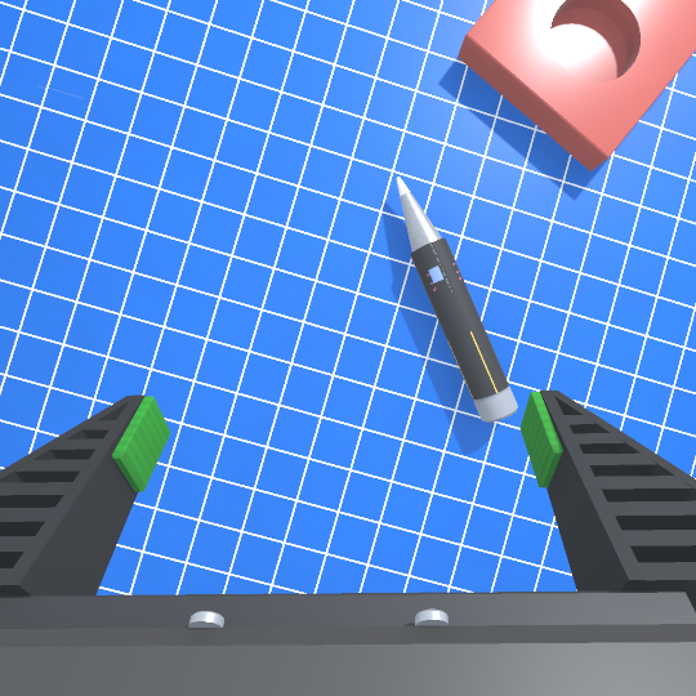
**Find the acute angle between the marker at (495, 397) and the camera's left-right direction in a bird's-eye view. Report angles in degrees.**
66

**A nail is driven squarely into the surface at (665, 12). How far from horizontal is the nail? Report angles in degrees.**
90

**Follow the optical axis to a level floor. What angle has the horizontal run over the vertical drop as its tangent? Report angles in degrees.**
1

